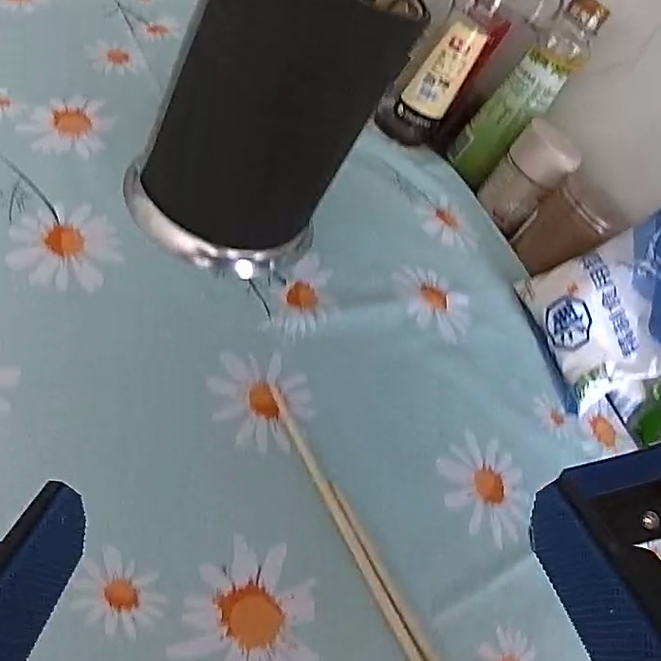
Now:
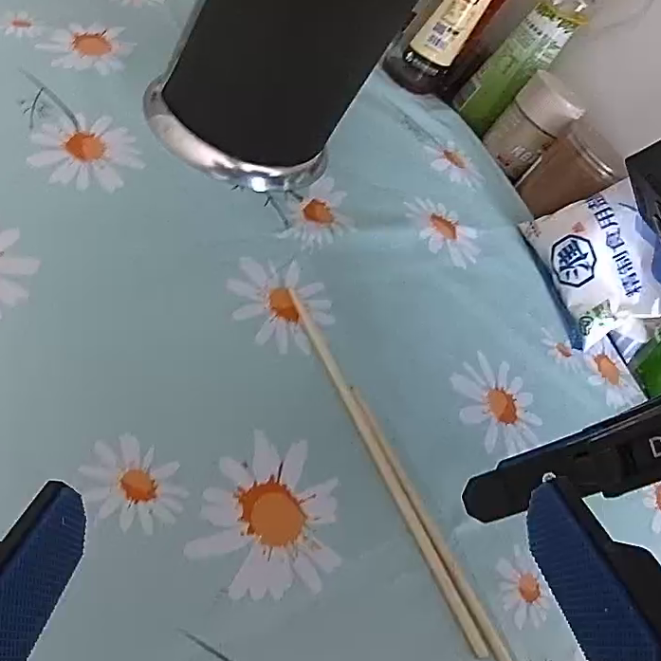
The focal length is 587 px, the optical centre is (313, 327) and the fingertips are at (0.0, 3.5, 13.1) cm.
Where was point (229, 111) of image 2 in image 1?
[207, 198]
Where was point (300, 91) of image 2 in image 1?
[276, 178]
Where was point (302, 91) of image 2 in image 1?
[279, 178]
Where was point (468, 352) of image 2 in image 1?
[455, 432]
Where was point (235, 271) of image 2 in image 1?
[215, 369]
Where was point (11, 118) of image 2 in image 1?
out of view
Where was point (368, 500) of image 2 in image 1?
[346, 596]
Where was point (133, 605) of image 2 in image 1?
out of view
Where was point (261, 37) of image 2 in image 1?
[232, 127]
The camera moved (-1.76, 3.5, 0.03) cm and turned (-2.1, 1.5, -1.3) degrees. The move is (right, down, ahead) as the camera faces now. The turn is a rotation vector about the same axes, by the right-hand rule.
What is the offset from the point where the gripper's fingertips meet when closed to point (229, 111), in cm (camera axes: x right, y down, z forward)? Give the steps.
Match in image 1: (207, 198)
Lens distortion: too large to triangulate
Depth by eye ≈ 28.8 cm
Right of the camera ≈ -4.4 cm
Down from the camera ≈ -11.2 cm
Offset = (right, down, depth) - fingertips = (-4.4, -11.2, 28.8) - (0.0, 3.5, 13.1) = (-4.4, -14.7, 15.7) cm
Between the fingers? no
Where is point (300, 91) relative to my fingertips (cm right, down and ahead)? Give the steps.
Match in image 1: (276, 178)
Lens distortion: too large to triangulate
Depth by eye ≈ 28.0 cm
Right of the camera ≈ -0.7 cm
Down from the camera ≈ -11.9 cm
Offset = (right, down, depth) - fingertips = (-0.7, -11.9, 28.0) - (0.0, 3.5, 13.1) = (-0.7, -15.4, 14.9) cm
Between the fingers? no
